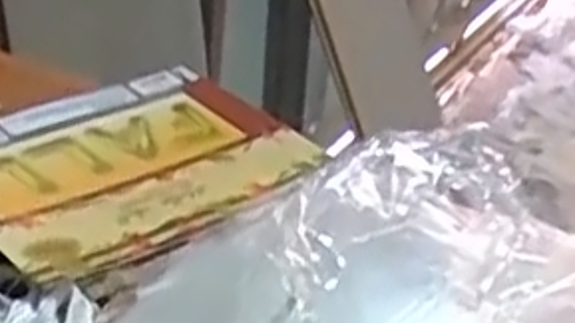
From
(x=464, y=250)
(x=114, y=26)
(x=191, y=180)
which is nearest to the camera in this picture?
(x=464, y=250)

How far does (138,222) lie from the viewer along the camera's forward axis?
0.64 m

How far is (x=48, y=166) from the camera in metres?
0.68

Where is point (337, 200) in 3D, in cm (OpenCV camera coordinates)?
(2.5, 1.9, 55.9)

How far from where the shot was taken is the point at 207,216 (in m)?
0.65

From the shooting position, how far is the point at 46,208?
0.64 metres

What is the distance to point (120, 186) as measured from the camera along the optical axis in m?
0.67

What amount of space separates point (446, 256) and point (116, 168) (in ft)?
0.69

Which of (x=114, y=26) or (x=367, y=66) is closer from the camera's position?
(x=114, y=26)

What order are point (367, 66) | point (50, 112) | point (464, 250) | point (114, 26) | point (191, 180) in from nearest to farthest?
point (464, 250) < point (191, 180) < point (50, 112) < point (114, 26) < point (367, 66)

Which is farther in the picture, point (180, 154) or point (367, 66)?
point (367, 66)

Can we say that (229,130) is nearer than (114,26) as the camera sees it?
Yes

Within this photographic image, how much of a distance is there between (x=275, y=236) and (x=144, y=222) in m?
0.11

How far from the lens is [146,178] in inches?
26.84

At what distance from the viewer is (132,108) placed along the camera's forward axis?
748 millimetres

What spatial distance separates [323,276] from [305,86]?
1356 mm

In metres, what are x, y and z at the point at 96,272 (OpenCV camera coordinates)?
(-0.100, 0.058, 0.606)

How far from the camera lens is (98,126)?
2.362 feet

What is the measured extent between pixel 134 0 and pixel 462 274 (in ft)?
2.21

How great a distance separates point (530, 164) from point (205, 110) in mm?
1891

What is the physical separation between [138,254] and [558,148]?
2.11m

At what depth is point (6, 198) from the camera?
2.133 feet

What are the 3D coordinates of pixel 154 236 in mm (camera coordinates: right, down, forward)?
(-73, 41, 629)
